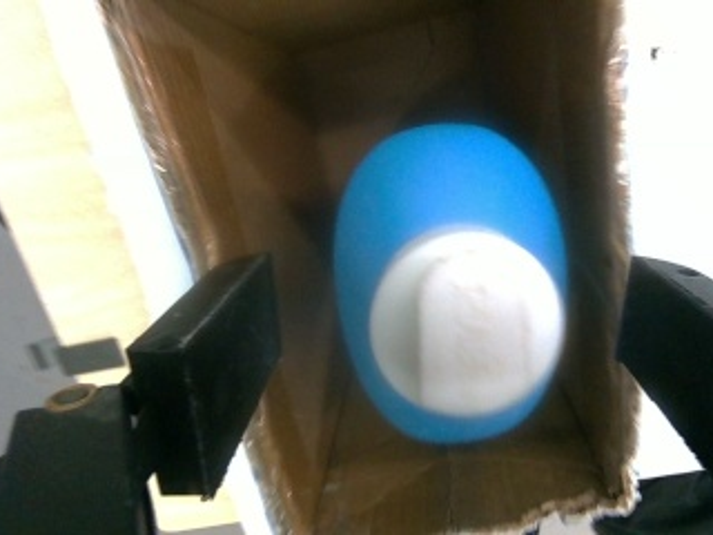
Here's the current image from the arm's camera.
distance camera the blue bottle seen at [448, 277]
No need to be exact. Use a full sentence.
The camera sees the blue bottle seen at [448, 277] at a depth of 11 centimeters.
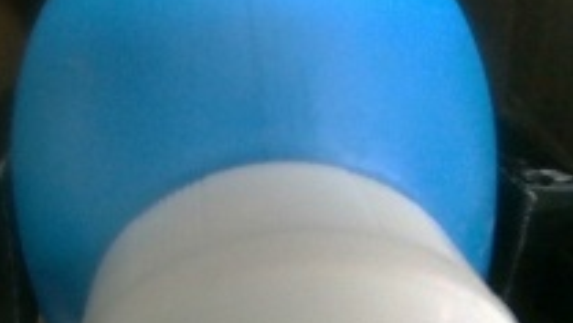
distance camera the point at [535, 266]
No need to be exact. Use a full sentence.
The camera sees the point at [535, 266] at a depth of 8 centimeters.
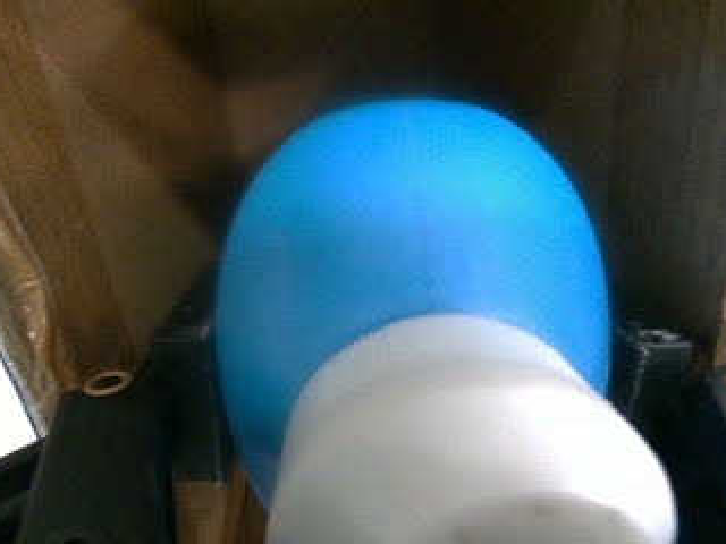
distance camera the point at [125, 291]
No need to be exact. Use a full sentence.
The camera sees the point at [125, 291] at a depth of 8 centimeters.
